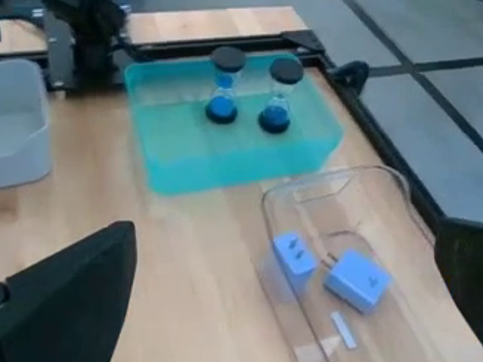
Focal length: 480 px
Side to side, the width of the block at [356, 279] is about 56 millimeters.
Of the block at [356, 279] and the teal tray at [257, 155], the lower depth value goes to the block.
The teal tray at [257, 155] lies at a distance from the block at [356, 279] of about 185 millimeters.
